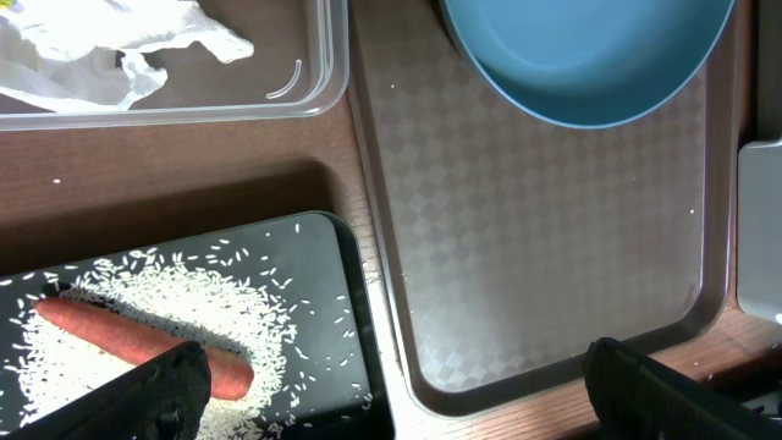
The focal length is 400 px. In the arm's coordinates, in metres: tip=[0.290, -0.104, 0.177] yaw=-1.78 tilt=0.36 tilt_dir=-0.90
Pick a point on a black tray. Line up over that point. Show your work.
Black tray: pixel (315, 242)
Going straight down, the gripper lands at: (329, 221)
Offset right in the image ~ -0.010 m
Offset up in the image ~ -0.014 m
Image right, in the arm's axes = (cos(yaw), sin(yaw)) = (cos(-1.78), sin(-1.78)) = (-0.208, -0.978)
Image up, in the arm's axes = (-sin(yaw), cos(yaw)) = (0.978, -0.208)
Move = offset right * image right + offset up * image up = -0.010 * (-0.208, -0.978) + (-0.014) * (0.978, -0.208) = (-0.012, 0.013) m
New position = tip + move = (0.290, -0.104) + (-0.012, 0.013) = (0.278, -0.091) m
Length of the move = sqrt((-0.012)**2 + 0.013**2) = 0.018 m
Lined up to begin with (within 0.02 m)? 0.018 < 0.02, so yes
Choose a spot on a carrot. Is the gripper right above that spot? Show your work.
Carrot: pixel (135, 342)
Going straight down, the gripper lands at: (329, 221)
Offset right in the image ~ -0.122 m
Offset up in the image ~ -0.071 m
Image right, in the arm's axes = (cos(yaw), sin(yaw)) = (cos(-1.78), sin(-1.78)) = (-0.208, -0.978)
Image up, in the arm's axes = (-sin(yaw), cos(yaw)) = (0.978, -0.208)
Move = offset right * image right + offset up * image up = -0.122 * (-0.208, -0.978) + (-0.071) * (0.978, -0.208) = (-0.044, 0.134) m
New position = tip + move = (0.290, -0.104) + (-0.044, 0.134) = (0.246, 0.030) m
Length of the move = sqrt((-0.044)**2 + 0.134**2) = 0.141 m
Lined up (within 0.02 m)? 0.141 >= 0.02, so no
